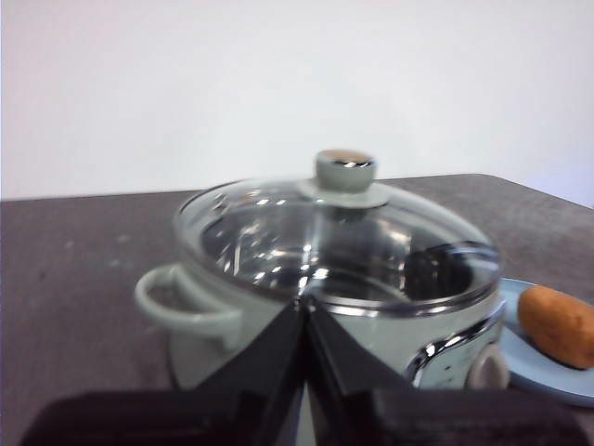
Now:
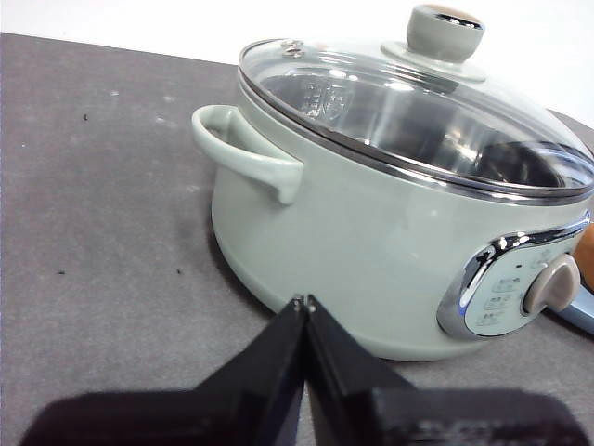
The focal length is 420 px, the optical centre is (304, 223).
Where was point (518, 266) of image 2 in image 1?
[447, 367]
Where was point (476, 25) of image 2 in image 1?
[369, 163]
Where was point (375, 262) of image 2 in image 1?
hidden
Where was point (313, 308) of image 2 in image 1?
on the gripper
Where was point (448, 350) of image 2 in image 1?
out of view
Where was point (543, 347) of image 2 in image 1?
hidden
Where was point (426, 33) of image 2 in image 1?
[329, 177]
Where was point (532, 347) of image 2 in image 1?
hidden
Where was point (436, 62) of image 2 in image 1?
[344, 196]
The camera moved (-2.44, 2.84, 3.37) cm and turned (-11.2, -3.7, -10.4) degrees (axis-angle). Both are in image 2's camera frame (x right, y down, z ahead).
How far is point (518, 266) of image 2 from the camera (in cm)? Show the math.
In image 1: (447, 367)
Lens distortion: small
Corrected for the turn = (447, 367) rotated by (11.2, 3.7, 10.4) degrees = (449, 307)
Disparity in x = 449 - 518 = -69 px
Pixels from centre = 449 - 304 = 145 px
Depth = (focal length × move right - pixels from centre × move ahead) / disparity = (420 × (-2.44) - 145 × 3.37) / (-69) = (-1024.8 - 488.65) / (-69) = -1513.45 / (-69) = 21.9 cm
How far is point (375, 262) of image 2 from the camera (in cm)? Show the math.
In image 1: hidden, so can't triangulate
Estimated depth ≈ 22.4 cm
